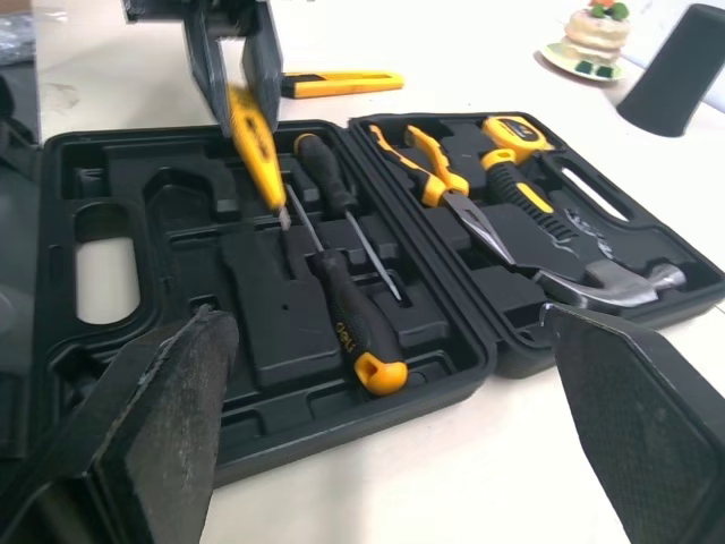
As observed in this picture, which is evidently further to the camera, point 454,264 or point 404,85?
point 404,85

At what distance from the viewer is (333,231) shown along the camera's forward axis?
0.831 ft

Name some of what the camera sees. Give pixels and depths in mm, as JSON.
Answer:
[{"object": "screwdrivers", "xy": [347, 323], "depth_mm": 206}]

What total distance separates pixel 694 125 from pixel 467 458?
1.838 ft

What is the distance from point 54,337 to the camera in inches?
6.52

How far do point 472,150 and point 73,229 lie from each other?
10.54 inches

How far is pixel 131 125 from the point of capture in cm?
31.7

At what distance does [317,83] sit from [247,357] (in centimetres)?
29.8

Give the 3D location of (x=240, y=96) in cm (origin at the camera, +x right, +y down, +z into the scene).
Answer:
(-7.4, -10.6, 26.7)

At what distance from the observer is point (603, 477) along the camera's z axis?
7.8 cm

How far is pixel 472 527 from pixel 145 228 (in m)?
0.200

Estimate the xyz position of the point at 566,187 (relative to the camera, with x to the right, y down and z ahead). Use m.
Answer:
(0.152, -0.063, 0.327)

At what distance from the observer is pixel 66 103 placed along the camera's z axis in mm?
327

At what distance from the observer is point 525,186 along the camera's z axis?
31.1 cm

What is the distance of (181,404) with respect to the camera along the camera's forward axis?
69 millimetres

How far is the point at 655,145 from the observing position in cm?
46.3

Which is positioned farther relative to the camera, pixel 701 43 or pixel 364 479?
pixel 701 43

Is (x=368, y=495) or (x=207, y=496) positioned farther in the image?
(x=368, y=495)
